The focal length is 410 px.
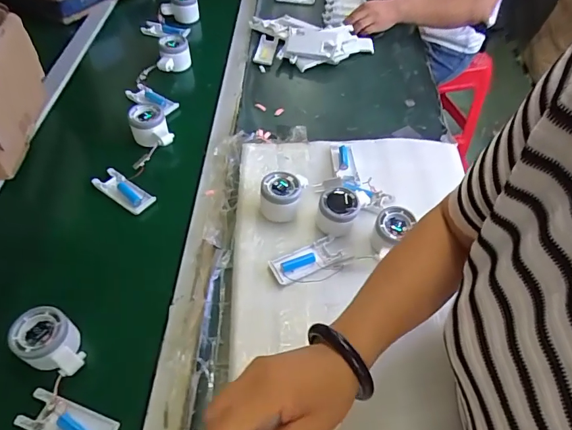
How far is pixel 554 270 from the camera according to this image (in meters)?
0.239

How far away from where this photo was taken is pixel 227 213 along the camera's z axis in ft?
2.069

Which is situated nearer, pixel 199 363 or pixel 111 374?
pixel 199 363

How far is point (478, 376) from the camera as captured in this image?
0.954ft

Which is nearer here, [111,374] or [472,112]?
[111,374]

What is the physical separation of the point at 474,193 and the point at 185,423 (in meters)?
0.379

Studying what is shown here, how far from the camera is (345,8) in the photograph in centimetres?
105.2

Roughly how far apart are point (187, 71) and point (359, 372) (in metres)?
0.751

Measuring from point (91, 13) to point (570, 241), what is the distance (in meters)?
1.101

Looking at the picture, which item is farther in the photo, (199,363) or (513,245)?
(199,363)

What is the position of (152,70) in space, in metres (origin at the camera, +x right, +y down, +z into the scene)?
(-0.265, -0.286, 0.836)

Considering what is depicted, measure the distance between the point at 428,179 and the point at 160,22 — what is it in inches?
28.16

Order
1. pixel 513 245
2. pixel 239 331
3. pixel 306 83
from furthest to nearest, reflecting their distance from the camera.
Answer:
pixel 306 83 > pixel 239 331 > pixel 513 245

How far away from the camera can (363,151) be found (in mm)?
732

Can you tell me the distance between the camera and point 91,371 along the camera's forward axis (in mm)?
653

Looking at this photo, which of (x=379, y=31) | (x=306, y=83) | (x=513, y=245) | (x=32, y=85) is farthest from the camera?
(x=379, y=31)

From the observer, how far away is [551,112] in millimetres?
233

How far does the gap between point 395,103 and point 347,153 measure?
0.216m

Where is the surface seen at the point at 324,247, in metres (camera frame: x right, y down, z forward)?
(0.055, 0.047, 0.597)

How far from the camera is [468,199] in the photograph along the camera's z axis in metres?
0.346

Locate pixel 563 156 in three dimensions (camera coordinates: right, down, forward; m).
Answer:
(0.157, -0.033, 0.230)

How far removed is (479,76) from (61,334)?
1.469 m

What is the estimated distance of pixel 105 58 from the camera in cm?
103.7
